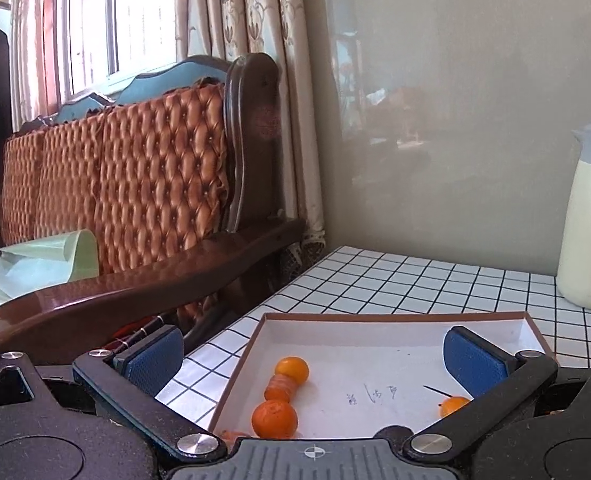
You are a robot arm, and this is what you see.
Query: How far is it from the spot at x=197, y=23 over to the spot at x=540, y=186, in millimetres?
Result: Roughly 765 mm
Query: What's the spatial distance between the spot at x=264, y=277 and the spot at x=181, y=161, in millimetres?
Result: Roughly 280 mm
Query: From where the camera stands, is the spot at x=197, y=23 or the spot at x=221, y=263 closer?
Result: The spot at x=221, y=263
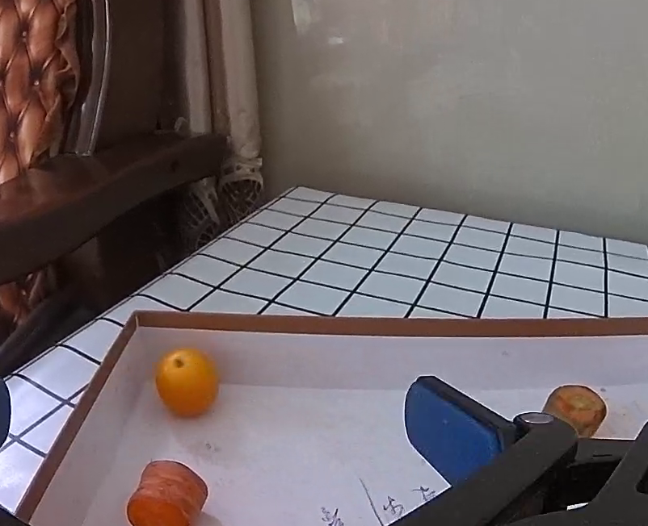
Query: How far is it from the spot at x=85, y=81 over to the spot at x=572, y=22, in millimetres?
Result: Roughly 461 mm
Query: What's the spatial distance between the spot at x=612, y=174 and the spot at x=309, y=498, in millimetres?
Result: Roughly 439 mm
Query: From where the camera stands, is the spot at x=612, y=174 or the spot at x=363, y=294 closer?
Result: The spot at x=363, y=294
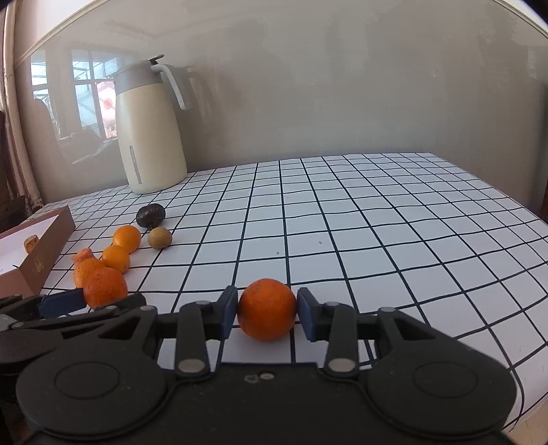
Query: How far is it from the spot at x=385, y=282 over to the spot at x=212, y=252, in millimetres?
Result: Roughly 166 mm
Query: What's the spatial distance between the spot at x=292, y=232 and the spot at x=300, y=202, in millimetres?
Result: Roughly 80 mm
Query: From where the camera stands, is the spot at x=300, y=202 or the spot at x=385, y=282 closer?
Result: The spot at x=385, y=282
